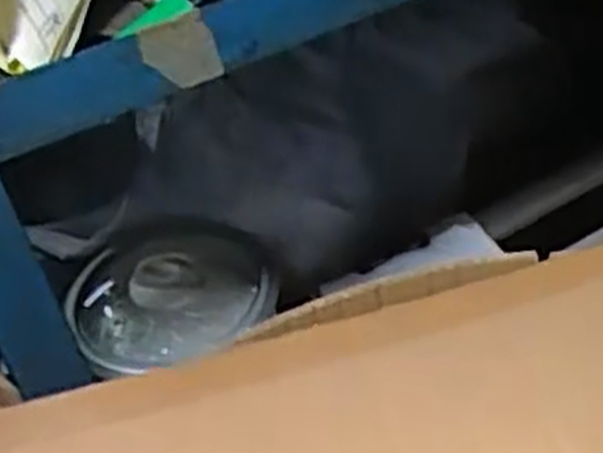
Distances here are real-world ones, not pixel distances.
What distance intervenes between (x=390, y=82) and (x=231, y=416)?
1.01 m

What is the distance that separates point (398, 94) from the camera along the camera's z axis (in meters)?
1.49

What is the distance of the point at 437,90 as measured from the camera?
4.772 feet

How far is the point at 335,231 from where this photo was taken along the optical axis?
4.107 ft

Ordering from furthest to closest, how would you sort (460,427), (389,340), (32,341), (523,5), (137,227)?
(523,5)
(137,227)
(32,341)
(389,340)
(460,427)

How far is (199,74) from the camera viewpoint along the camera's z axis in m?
0.63

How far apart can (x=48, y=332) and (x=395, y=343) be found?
0.793 ft

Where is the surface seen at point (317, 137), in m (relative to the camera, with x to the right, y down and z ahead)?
(0.021, -0.113, 1.255)

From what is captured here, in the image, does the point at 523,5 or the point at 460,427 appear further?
the point at 523,5

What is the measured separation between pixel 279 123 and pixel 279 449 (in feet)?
2.46

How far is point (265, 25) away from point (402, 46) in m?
0.76

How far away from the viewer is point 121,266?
1.10 meters

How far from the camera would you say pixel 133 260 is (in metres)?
1.09

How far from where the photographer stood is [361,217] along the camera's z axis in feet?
4.17

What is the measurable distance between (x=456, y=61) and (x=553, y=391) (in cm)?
95.5

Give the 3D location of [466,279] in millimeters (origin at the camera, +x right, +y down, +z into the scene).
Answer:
(95, 31, 571)

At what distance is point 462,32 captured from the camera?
1.35 m

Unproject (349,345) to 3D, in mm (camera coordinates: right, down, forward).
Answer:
(27, 63, 546)

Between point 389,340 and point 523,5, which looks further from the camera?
point 523,5

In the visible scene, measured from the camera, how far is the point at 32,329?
25.96 inches

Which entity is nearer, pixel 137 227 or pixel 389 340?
pixel 389 340

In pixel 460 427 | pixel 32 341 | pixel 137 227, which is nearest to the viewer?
pixel 460 427

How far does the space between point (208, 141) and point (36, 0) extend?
47.5cm
